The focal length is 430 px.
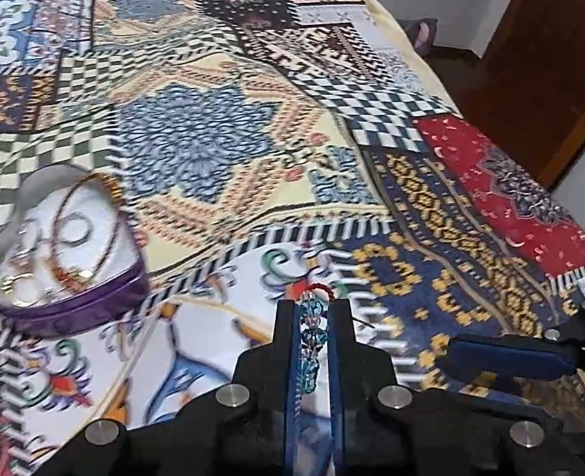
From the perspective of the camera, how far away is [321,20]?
0.603 metres

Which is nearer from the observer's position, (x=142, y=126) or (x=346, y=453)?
(x=346, y=453)

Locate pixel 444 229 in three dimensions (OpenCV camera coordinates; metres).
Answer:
(0.109, -0.005, 0.294)

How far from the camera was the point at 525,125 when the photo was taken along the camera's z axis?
69.12 inches

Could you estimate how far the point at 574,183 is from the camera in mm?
1109

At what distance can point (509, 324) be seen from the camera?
21.7 cm

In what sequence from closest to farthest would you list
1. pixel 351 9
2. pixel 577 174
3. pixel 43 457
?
pixel 43 457
pixel 351 9
pixel 577 174

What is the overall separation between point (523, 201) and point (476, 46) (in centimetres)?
209.4

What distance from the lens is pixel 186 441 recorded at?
0.069 meters

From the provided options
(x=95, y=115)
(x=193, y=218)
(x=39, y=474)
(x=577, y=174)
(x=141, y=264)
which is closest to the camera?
(x=39, y=474)

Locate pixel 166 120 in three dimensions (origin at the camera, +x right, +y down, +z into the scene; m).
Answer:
(-0.096, -0.087, 0.304)

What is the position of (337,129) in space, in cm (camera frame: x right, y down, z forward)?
(3.3, -8.1, 30.9)

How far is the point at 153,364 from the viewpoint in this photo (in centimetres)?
19.5

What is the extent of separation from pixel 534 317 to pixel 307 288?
148mm

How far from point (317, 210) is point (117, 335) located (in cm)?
13.5

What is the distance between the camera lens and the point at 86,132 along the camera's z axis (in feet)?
0.949

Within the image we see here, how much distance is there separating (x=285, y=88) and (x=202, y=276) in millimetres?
186

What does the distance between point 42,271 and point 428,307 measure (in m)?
0.211

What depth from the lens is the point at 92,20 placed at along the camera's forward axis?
46.9cm

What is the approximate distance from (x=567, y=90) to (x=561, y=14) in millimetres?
362

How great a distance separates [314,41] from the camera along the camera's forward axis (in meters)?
0.582

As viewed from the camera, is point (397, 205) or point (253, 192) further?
point (397, 205)

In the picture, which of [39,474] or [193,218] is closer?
[39,474]
